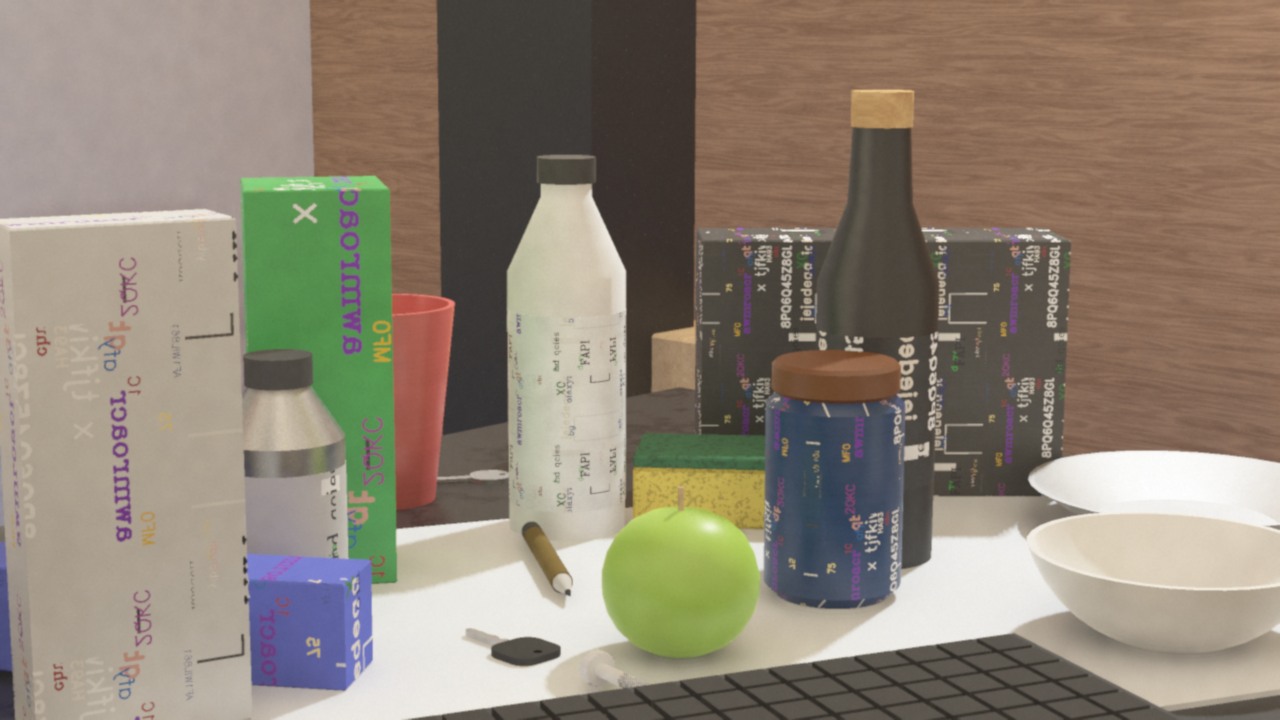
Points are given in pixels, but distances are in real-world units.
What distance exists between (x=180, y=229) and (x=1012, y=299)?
0.529 m

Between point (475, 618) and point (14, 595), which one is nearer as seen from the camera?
point (14, 595)

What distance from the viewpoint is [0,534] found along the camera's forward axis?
103.2cm

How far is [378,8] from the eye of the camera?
4607 mm

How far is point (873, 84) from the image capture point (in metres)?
3.755

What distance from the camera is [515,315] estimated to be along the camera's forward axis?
1008 mm

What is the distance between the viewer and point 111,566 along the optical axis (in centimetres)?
72.1

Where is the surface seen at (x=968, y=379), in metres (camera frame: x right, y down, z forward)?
(0.183, 0.011, 1.096)

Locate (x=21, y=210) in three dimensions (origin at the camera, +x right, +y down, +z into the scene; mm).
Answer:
(-1326, -320, 4222)

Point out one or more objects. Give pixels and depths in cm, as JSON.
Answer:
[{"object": "bowl", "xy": [1165, 563], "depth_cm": 91.2}, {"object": "bottle", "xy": [567, 363], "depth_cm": 99.8}]

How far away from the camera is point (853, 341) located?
3.102 feet

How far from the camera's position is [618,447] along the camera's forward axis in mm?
1022

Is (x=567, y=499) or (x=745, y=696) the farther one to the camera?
(x=567, y=499)

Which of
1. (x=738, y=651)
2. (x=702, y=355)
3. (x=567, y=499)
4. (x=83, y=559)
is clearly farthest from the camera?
(x=702, y=355)

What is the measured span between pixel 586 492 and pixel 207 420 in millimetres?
314

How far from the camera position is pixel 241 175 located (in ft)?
15.296

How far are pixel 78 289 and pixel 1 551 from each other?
7.08 inches

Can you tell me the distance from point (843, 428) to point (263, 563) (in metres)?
0.260
